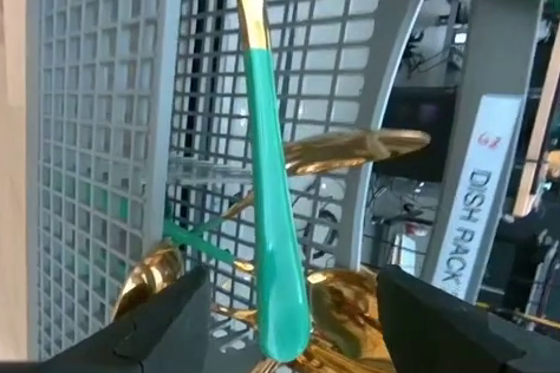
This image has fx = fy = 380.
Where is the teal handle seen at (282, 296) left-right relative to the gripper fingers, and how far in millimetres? left: 3 millimetres
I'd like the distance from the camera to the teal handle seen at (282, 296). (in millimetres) 96 millimetres
